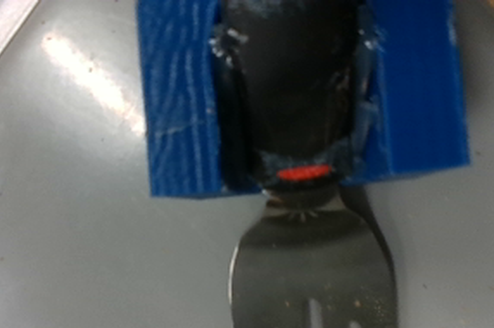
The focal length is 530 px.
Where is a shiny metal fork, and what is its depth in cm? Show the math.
Pixel: (311, 249)
Opposite edges: (232, 302), (394, 298)
Apparent size = √((394 - 232)² + (302 - 298)²) = 162 px
True size ≈ 4.3 cm
Distance = focal length · true size / apparent size = 530 · 4.3 / 162 = 14.1 cm
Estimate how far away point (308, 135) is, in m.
0.090
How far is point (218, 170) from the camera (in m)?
0.083
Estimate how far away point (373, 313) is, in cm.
13.9
